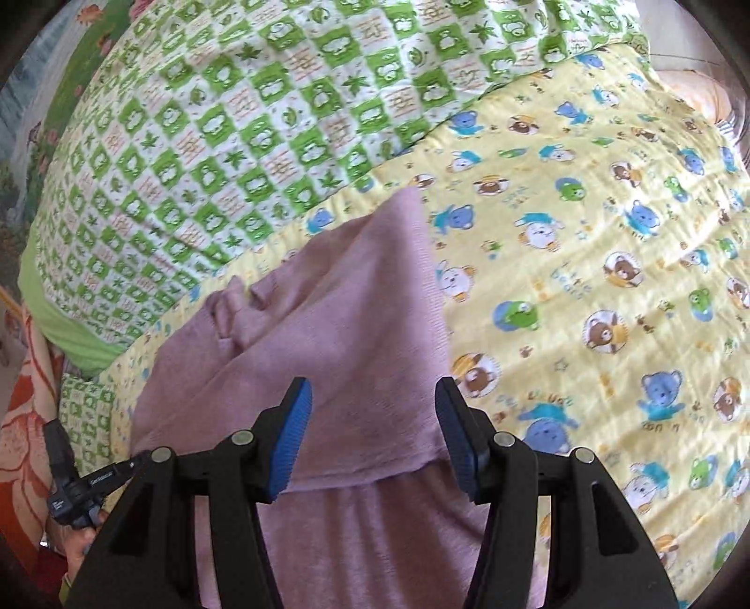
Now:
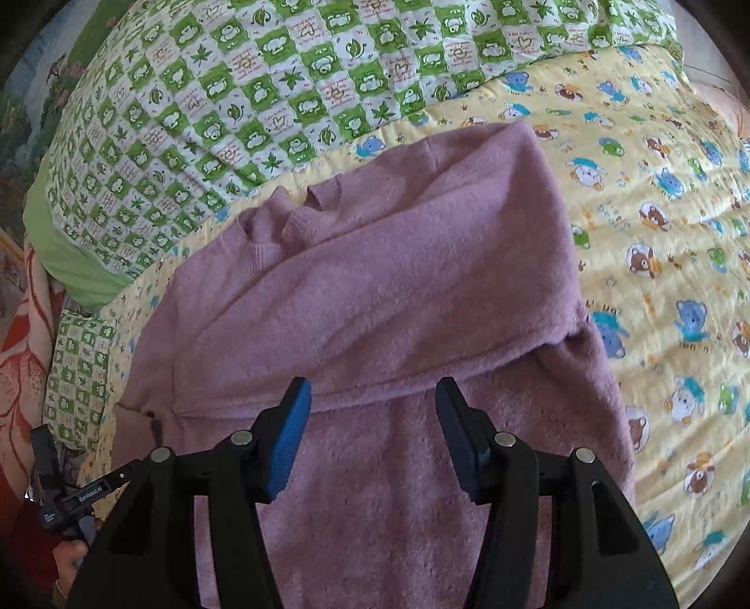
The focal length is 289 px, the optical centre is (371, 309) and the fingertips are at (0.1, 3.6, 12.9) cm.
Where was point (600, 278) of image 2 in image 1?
[549, 363]
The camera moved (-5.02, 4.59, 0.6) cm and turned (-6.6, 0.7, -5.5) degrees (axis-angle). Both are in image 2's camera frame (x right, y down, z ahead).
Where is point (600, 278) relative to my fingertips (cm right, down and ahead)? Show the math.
Match in image 1: (549, 363)
Lens distortion: too large to triangulate
Depth ~ 14.7 cm
Right of the camera ~ 15.2 cm
Down from the camera ~ -2.0 cm
Offset = (right, down, depth) - fingertips = (15.2, -2.0, 14.7) - (0.1, 3.6, 12.9) = (15.1, -5.6, 1.8) cm
Would the fingertips close on that exact spot? no
